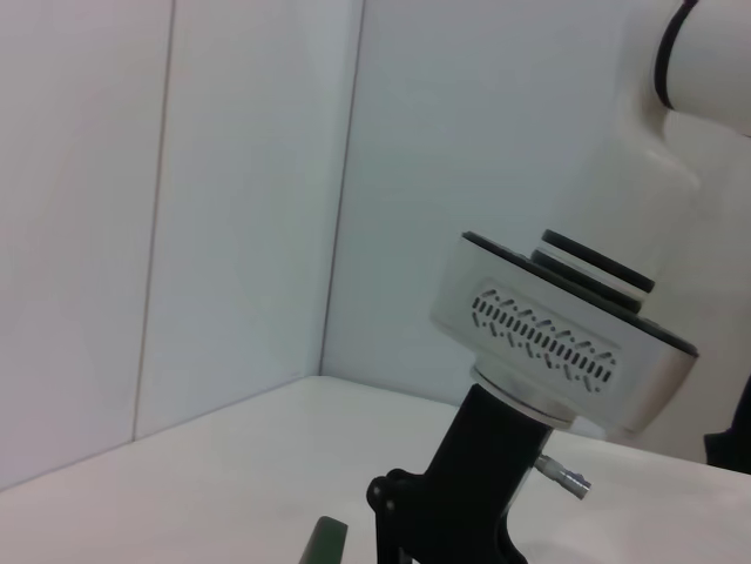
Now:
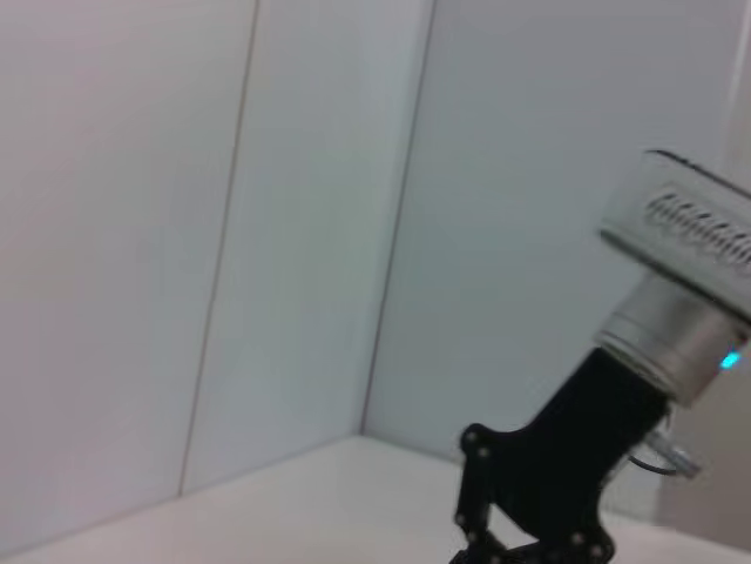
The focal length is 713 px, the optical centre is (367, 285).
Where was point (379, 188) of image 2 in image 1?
[324, 124]
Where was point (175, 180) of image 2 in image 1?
[100, 118]
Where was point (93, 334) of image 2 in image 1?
[24, 281]
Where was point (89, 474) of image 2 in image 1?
[34, 423]
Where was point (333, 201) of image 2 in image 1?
[275, 138]
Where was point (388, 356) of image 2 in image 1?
[343, 295]
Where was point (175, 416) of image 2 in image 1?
[121, 362]
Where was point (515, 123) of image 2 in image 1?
[459, 51]
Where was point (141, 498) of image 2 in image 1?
[92, 445]
